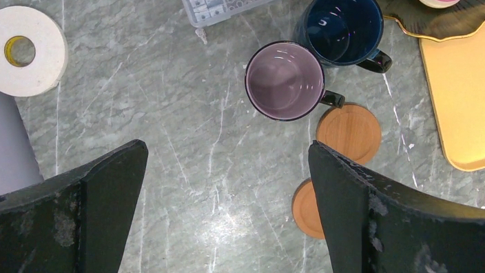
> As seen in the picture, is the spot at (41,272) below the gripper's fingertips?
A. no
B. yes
B
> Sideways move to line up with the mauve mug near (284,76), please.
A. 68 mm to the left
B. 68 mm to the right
B
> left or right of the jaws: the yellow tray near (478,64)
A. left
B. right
B
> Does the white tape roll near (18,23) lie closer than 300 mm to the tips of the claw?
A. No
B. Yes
A
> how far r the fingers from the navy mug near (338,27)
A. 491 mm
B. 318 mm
B
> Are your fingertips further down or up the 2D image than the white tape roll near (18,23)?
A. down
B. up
A
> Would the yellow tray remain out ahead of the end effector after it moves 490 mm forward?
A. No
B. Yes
A
